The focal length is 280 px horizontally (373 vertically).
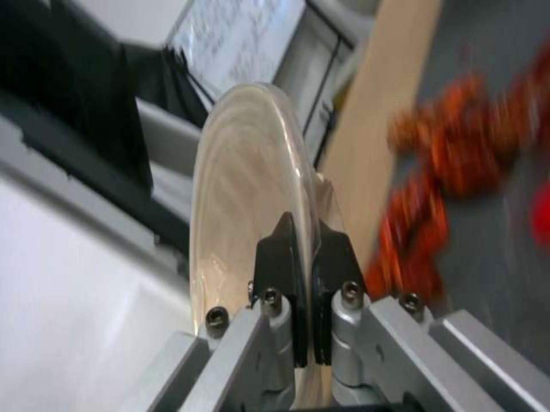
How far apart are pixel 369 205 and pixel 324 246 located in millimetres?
166

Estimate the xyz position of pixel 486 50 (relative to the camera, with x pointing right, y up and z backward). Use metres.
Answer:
(0.152, 0.085, -0.199)

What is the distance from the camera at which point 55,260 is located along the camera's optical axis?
0.409 m

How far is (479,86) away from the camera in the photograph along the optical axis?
0.637ft

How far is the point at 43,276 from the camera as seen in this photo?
404mm

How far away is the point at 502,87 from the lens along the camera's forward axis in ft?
0.574

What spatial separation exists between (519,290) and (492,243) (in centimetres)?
2.3

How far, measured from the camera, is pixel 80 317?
0.420 m

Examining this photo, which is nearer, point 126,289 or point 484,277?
point 484,277

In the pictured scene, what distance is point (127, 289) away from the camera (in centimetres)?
44.0

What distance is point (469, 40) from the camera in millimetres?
217

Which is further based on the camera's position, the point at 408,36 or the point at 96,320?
the point at 96,320

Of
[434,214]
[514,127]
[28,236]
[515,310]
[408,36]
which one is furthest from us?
[28,236]

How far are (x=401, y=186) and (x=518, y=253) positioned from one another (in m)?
0.103

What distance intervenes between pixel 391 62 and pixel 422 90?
79mm

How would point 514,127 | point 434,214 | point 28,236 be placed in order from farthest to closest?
point 28,236 → point 434,214 → point 514,127

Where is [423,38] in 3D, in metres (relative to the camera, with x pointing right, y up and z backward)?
(0.149, 0.127, -0.277)

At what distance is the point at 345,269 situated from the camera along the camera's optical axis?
106 millimetres

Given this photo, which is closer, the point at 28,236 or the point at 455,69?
the point at 455,69

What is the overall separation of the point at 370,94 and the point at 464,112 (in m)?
0.150

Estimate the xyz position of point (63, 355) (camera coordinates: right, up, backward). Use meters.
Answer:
(-0.312, -0.164, -0.413)

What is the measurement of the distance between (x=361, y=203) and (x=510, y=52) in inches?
5.47

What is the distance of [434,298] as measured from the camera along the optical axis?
6.87 inches
